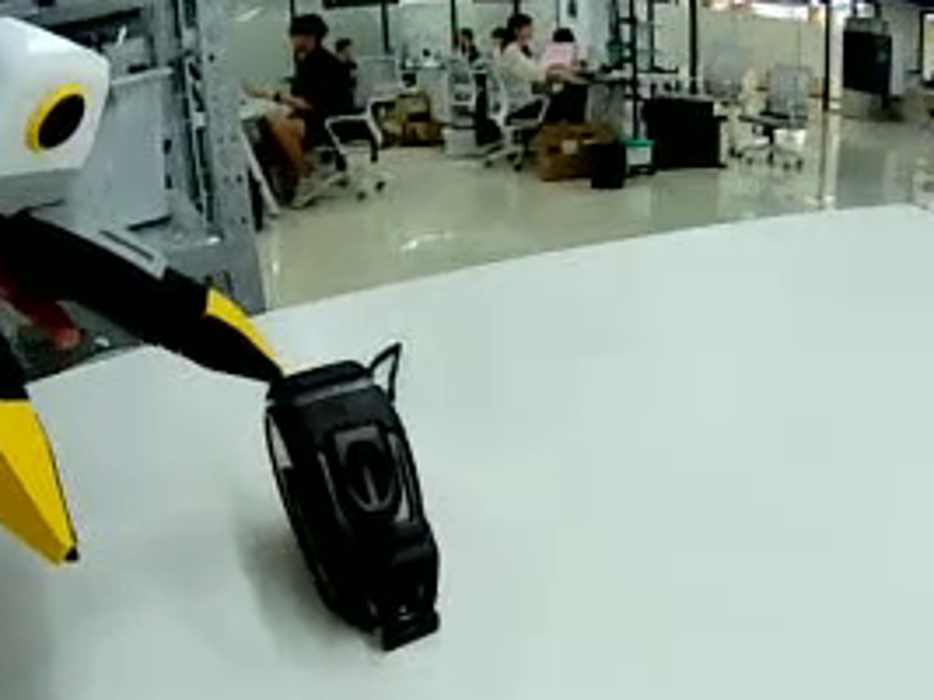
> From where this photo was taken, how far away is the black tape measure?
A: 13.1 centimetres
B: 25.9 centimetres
B: 25.9 centimetres
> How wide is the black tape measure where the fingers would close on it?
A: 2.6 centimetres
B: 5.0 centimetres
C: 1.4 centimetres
B: 5.0 centimetres
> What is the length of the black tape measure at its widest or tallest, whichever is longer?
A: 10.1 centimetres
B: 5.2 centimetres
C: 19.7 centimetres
A: 10.1 centimetres
